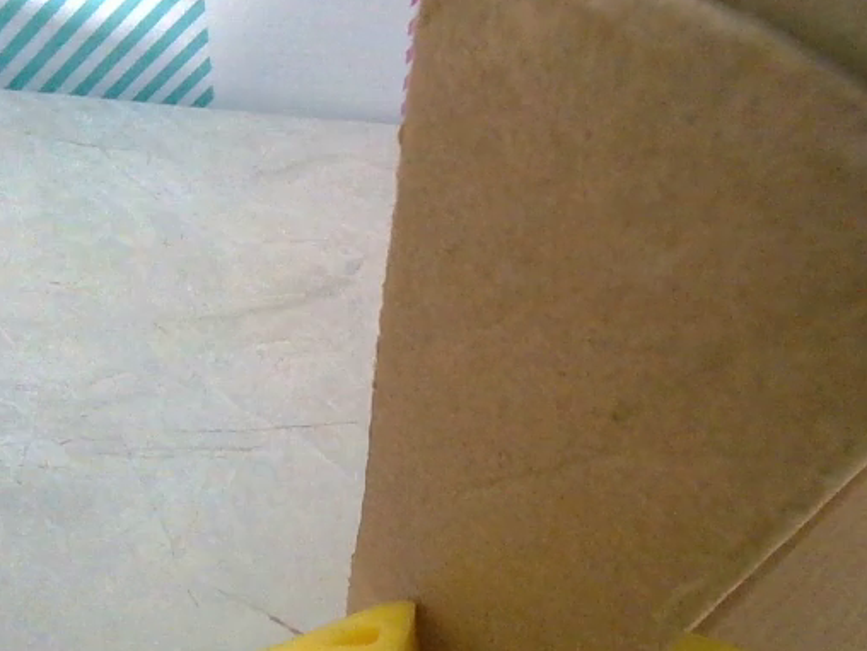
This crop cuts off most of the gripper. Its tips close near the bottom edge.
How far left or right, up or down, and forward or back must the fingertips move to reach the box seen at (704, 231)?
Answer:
1.3 centimetres to the right, 6.2 centimetres up and 2.5 centimetres back from the fingertips.
